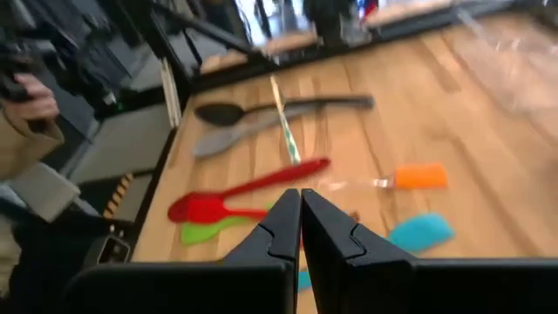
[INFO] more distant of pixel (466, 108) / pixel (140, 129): pixel (140, 129)
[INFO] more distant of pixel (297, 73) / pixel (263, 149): pixel (297, 73)
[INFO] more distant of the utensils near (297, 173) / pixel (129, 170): pixel (129, 170)
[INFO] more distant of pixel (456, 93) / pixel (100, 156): pixel (100, 156)
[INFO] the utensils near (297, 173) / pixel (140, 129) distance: 0.442 meters
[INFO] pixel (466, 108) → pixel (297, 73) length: 0.337 meters
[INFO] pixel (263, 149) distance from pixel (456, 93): 0.326 meters
